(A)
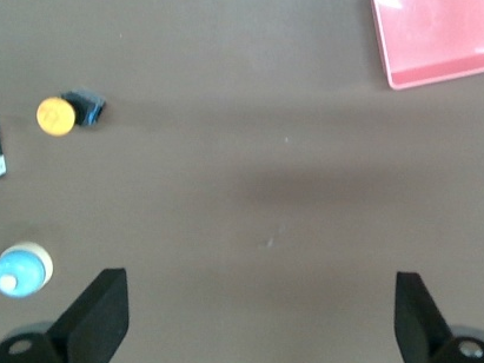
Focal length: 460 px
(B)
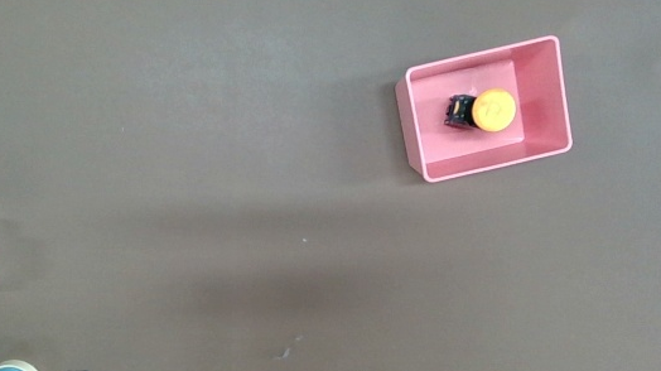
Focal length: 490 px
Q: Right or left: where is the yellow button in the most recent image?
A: Right.
